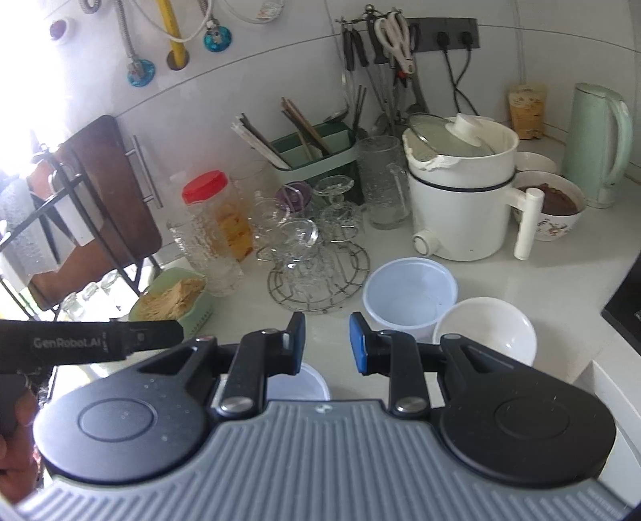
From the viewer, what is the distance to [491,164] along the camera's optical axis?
312mm

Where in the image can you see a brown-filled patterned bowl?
(549, 209)

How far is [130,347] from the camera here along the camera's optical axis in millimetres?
128

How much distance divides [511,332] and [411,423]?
0.318 m

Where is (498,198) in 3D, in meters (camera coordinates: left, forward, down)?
(-0.232, 0.343, -0.064)

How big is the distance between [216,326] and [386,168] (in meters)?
0.373

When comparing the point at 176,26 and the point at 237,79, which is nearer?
the point at 176,26

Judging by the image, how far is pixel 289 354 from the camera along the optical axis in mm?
91

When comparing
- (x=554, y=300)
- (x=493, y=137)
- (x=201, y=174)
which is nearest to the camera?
(x=554, y=300)

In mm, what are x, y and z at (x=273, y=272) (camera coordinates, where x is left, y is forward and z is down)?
(91, 511, 46)

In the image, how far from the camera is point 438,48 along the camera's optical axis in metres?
0.553

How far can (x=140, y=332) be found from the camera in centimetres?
13.9

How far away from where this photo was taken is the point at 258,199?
0.487 m

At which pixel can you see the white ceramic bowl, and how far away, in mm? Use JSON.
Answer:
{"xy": [487, 329], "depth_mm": 312}

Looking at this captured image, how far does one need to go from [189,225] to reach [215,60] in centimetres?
31.4

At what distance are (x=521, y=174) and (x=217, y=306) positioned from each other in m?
0.595

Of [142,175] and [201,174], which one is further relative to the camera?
[201,174]

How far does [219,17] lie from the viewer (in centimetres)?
39.5

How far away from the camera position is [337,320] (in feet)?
1.323
